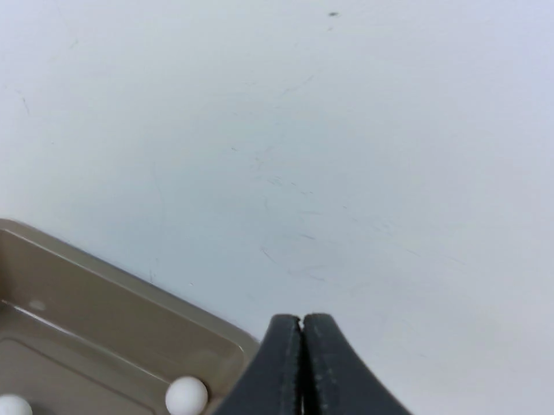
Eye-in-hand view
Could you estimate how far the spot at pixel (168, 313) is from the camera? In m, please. 0.479
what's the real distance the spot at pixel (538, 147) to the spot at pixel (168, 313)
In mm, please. 335
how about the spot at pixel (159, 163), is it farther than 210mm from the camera Yes
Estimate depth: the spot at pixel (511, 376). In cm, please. 41.1
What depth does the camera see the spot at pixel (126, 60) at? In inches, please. 13.5
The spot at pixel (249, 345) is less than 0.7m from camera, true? Yes
